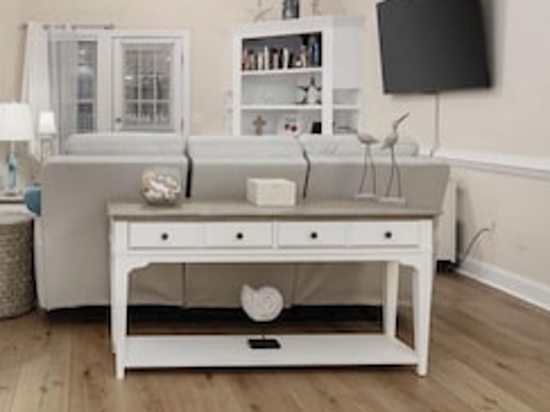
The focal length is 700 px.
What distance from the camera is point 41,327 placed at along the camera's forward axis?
3423 millimetres

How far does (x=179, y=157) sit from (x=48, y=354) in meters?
1.07

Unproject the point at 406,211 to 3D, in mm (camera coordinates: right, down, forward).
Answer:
(513, 7, 2967)

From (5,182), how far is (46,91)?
199 centimetres

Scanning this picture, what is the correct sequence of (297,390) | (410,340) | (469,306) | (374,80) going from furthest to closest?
(374,80) > (469,306) > (410,340) > (297,390)

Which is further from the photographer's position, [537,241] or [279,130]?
[279,130]

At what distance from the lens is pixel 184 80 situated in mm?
7399

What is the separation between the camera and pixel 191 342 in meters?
3.14

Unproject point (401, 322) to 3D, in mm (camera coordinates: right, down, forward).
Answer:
(610, 564, 3768)

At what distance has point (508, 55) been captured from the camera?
14.2ft

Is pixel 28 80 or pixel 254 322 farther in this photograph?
pixel 28 80

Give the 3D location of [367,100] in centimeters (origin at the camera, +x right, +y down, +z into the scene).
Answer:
(81, -97, 644)

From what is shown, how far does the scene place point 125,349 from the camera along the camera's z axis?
116 inches

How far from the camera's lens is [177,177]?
129 inches

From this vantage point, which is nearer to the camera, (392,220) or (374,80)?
(392,220)

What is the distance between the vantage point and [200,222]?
9.27 feet

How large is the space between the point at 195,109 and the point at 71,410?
5.29 meters

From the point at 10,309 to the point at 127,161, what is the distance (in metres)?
1.01

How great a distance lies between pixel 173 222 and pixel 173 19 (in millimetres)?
5084

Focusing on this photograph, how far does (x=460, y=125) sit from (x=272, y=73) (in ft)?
8.38

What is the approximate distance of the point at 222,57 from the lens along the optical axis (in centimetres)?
752

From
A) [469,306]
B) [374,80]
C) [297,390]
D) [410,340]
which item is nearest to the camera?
[297,390]

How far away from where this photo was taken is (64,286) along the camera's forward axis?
3.38 meters
